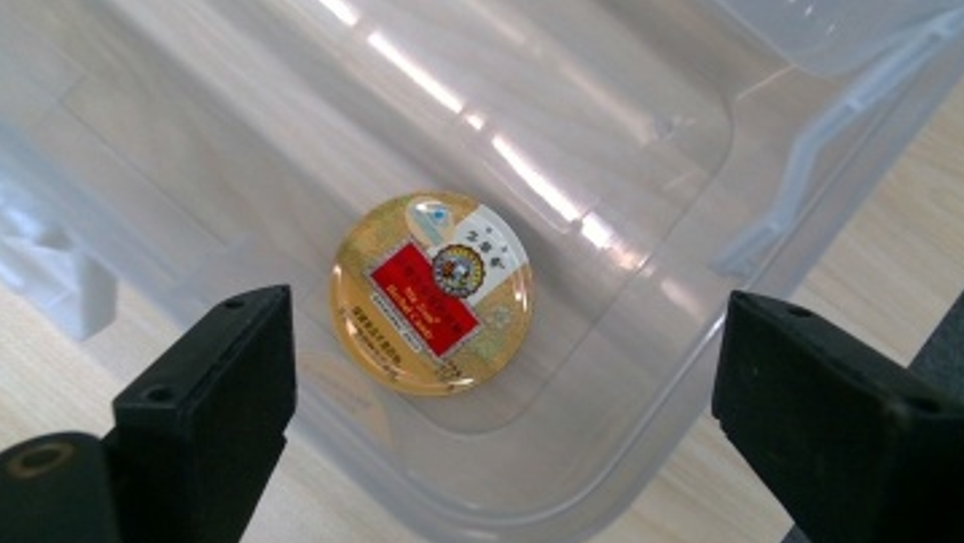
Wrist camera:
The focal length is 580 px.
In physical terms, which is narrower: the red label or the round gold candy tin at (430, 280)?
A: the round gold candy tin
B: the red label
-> B: the red label
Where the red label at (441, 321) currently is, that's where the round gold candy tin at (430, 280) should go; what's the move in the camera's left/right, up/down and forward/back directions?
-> 0.4 cm to the right, 1.4 cm down and 0.1 cm back.
